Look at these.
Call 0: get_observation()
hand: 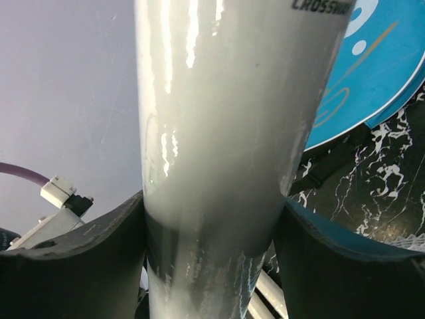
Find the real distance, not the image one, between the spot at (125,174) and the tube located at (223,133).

around 724 millimetres

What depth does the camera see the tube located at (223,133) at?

around 71 millimetres

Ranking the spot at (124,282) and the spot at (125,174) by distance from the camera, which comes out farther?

the spot at (125,174)

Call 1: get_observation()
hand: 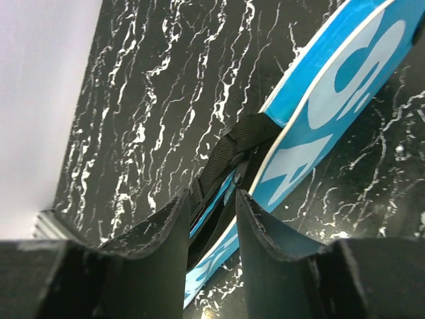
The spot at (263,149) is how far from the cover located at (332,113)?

around 68 millimetres

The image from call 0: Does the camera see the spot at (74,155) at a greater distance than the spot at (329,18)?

yes

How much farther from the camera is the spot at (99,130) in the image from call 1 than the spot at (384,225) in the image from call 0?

292 millimetres

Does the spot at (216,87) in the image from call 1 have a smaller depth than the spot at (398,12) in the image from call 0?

no

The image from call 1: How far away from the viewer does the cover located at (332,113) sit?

around 182 millimetres

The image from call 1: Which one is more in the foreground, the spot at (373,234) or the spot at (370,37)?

the spot at (370,37)

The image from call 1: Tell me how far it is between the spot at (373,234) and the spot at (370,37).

around 276 millimetres

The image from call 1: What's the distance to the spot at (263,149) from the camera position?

around 152 millimetres

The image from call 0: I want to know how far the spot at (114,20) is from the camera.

around 598 millimetres

